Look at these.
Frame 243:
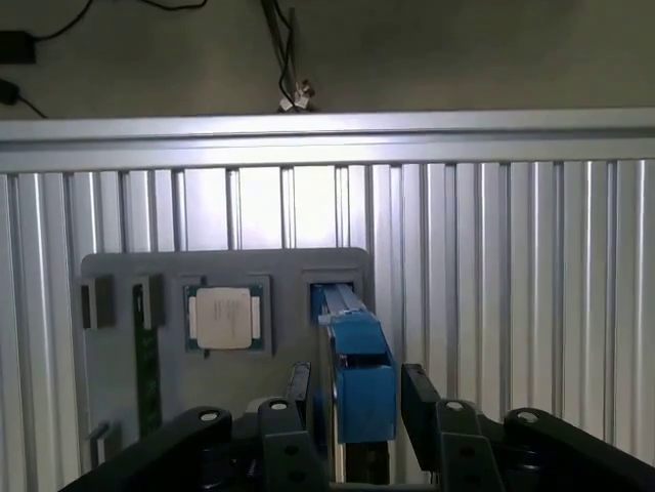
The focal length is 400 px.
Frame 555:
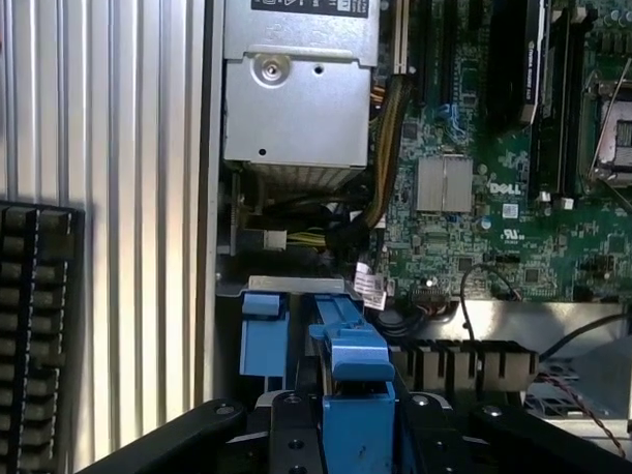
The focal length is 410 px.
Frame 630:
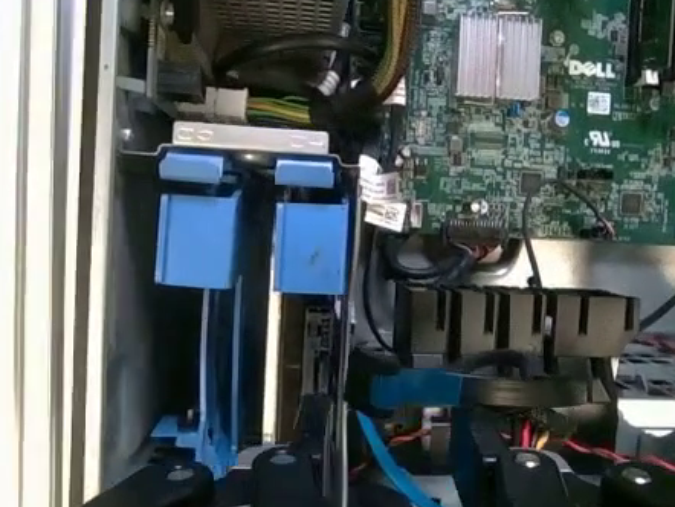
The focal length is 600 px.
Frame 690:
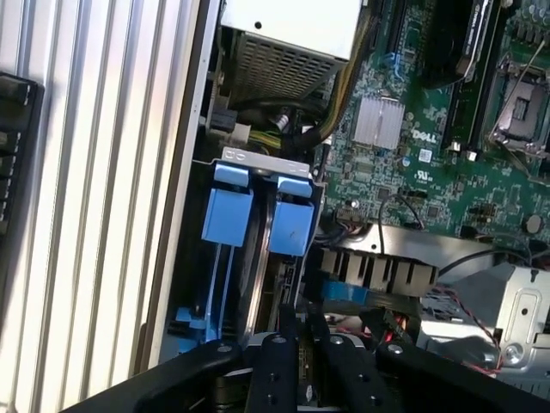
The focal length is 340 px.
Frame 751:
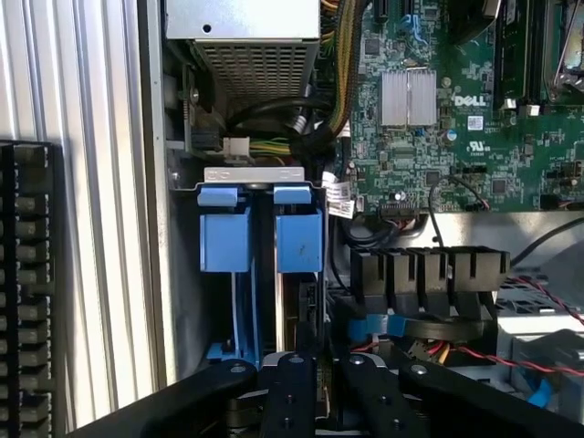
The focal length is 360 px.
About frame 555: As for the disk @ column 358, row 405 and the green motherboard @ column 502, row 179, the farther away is the green motherboard.
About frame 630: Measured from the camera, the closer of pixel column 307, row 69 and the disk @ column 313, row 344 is the disk @ column 313, row 344.
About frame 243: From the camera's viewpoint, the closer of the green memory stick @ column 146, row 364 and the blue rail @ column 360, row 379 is the blue rail.
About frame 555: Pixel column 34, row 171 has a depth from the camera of 0.33 m.
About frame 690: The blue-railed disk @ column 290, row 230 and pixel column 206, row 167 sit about 0.05 m from each other.
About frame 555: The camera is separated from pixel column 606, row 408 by 0.28 m.
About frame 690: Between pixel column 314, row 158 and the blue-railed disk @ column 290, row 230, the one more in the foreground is the blue-railed disk @ column 290, row 230.
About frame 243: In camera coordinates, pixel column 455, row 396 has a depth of 0.30 m.
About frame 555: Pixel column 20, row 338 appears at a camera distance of 0.30 m.
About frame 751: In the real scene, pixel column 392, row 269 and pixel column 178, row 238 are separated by 0.14 m, point to point.
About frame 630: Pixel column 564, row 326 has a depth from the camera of 0.25 m.
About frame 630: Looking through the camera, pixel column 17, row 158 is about 0.32 m away.
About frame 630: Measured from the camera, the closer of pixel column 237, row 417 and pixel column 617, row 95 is pixel column 237, row 417.
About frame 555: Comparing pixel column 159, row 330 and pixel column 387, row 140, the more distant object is pixel column 159, row 330.
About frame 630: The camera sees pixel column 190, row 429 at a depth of 0.21 m.
